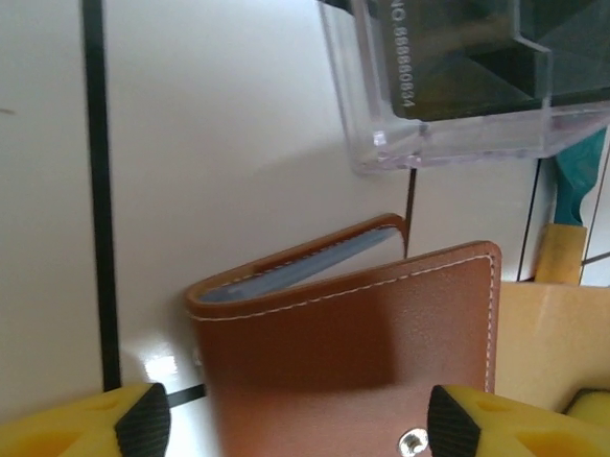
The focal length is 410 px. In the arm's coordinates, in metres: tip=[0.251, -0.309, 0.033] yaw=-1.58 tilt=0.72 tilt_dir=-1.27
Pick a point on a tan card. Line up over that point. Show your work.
Tan card: at (556, 344)
Spot straight below the gripper: (296, 401)
Offset right in the image ≈ 0.058 m
Offset up in the image ≈ 0.009 m
Image right, in the arm's axes = (cos(yaw), sin(yaw)) = (cos(-1.58), sin(-1.58)) = (-0.009, -1.000)
Image up, in the arm's axes = (-sin(yaw), cos(yaw)) = (1.000, -0.009)
Move = offset right × image right + offset up × image up = 0.058 × (-0.009, -1.000) + 0.009 × (1.000, -0.009) = (0.008, -0.058) m
Target = tip + move = (0.251, -0.309) + (0.008, -0.058) = (0.259, -0.367) m
Distance to move = √(0.008² + (-0.058)²) = 0.059 m
Already lined up (within 0.02 m)? 0.059 ≥ 0.02, so no
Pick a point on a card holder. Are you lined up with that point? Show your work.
Card holder: at (347, 376)
Spot straight below the gripper: (296, 401)
Offset right in the image ≈ 0.011 m
Offset up in the image ≈ 0.005 m
Image right, in the arm's axes = (cos(yaw), sin(yaw)) = (cos(-1.58), sin(-1.58)) = (-0.009, -1.000)
Image up, in the arm's axes = (-sin(yaw), cos(yaw)) = (1.000, -0.009)
Move = offset right × image right + offset up × image up = 0.011 × (-0.009, -1.000) + 0.005 × (1.000, -0.009) = (0.005, -0.011) m
Target = tip + move = (0.251, -0.309) + (0.005, -0.011) = (0.256, -0.320) m
Distance to move = √(0.005² + (-0.011)²) = 0.012 m
Lined up (within 0.02 m)? 0.012 < 0.02, so yes
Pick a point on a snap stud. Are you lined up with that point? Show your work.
Snap stud: at (412, 443)
Spot straight below the gripper: (296, 401)
Offset right in the image ≈ 0.030 m
Offset up in the image ≈ -0.020 m
Image right, in the arm's axes = (cos(yaw), sin(yaw)) = (cos(-1.58), sin(-1.58)) = (-0.009, -1.000)
Image up, in the arm's axes = (-sin(yaw), cos(yaw)) = (1.000, -0.009)
Move = offset right × image right + offset up × image up = 0.030 × (-0.009, -1.000) + (-0.020) × (1.000, -0.009) = (-0.020, -0.030) m
Target = tip + move = (0.251, -0.309) + (-0.020, -0.030) = (0.231, -0.339) m
Distance to move = √((-0.020)² + (-0.030)²) = 0.036 m
Lined up (within 0.02 m)? 0.036 ≥ 0.02, so no
